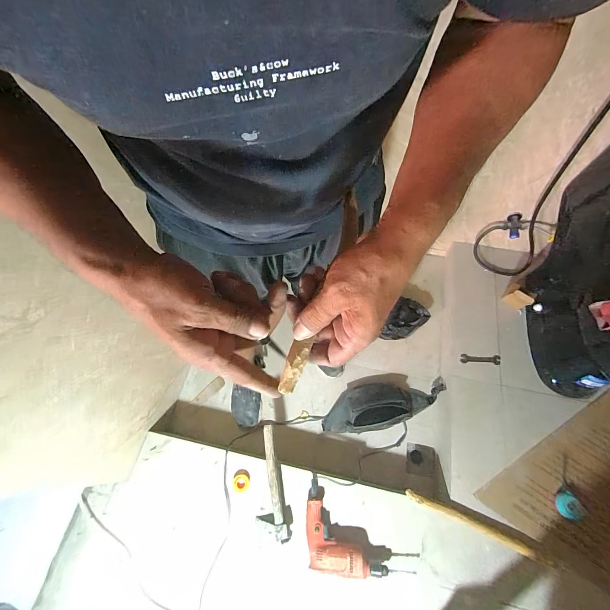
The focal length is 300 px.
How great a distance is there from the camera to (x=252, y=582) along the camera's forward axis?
0.826 meters

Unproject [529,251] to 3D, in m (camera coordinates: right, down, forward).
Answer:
(0.893, -0.214, 1.191)

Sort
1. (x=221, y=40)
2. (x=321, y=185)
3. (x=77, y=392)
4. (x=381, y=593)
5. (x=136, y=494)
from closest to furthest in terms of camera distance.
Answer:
(x=221, y=40), (x=321, y=185), (x=77, y=392), (x=381, y=593), (x=136, y=494)

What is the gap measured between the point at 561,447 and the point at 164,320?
4.145 ft

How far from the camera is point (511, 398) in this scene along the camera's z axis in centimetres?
103.1

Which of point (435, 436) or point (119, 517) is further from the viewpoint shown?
point (435, 436)

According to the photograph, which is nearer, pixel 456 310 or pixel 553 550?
pixel 553 550

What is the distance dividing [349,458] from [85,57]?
1.117 metres

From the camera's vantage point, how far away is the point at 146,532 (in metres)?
0.852

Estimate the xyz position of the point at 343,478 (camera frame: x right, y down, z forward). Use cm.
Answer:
(12.4, 55.5, 95.7)

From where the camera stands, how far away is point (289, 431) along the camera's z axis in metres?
1.096

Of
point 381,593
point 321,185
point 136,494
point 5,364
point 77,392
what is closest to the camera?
point 321,185

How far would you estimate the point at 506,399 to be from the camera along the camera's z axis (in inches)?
40.58

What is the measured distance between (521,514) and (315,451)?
63.8cm

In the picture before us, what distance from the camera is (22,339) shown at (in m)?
0.546

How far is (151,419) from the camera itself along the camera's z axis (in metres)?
1.005

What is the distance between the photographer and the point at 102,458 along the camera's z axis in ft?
2.661

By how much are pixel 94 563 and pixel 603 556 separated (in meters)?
1.410

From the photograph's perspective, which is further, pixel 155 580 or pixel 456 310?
pixel 456 310

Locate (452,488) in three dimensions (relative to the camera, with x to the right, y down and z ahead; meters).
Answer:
(0.451, 0.562, 0.918)

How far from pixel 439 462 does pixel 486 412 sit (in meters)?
0.235

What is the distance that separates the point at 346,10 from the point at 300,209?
0.188 m

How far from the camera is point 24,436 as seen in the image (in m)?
0.578
